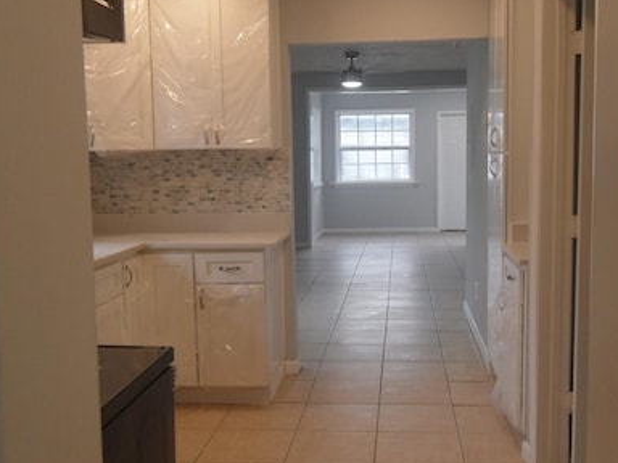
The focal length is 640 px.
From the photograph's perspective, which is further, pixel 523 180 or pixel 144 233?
pixel 144 233

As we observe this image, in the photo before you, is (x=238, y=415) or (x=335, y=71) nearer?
(x=238, y=415)

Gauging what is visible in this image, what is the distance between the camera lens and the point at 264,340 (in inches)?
136

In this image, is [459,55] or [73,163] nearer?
[73,163]

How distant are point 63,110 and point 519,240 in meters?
2.58

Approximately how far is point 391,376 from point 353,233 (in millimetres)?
6622

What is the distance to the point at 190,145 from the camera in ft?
11.8

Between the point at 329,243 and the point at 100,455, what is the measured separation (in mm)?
8589

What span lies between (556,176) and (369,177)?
8008 millimetres

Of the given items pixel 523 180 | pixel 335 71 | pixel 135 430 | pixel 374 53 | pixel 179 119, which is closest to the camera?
pixel 135 430

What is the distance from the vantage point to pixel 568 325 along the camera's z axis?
8.19 feet

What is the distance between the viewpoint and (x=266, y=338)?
136 inches

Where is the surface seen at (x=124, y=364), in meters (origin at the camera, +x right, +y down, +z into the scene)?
(-0.41, 0.30, 1.49)

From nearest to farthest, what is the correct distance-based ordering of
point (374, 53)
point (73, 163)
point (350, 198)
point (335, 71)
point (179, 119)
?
1. point (73, 163)
2. point (179, 119)
3. point (374, 53)
4. point (335, 71)
5. point (350, 198)

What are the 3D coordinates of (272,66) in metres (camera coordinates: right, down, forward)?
(-0.20, -0.92, 3.55)

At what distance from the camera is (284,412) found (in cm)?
340

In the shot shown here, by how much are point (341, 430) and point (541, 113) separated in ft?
5.79

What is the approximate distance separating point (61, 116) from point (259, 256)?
2566 mm

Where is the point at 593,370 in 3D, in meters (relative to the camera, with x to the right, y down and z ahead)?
(0.47, 0.23, 1.04)

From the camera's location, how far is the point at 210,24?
349 centimetres

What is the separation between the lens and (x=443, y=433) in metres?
3.05

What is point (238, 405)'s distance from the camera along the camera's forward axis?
11.6ft

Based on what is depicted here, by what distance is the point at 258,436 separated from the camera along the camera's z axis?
3137mm
